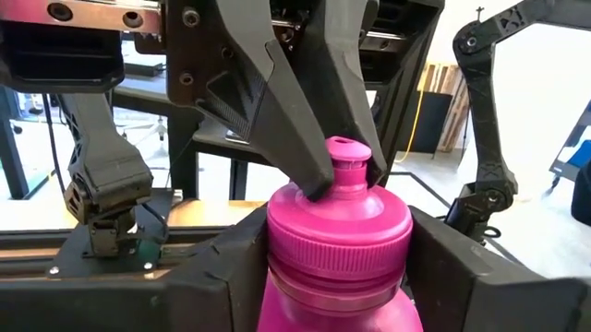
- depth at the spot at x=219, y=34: 0.109m
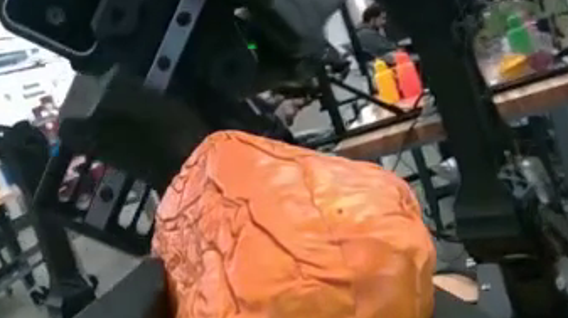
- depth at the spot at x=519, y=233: 0.529m
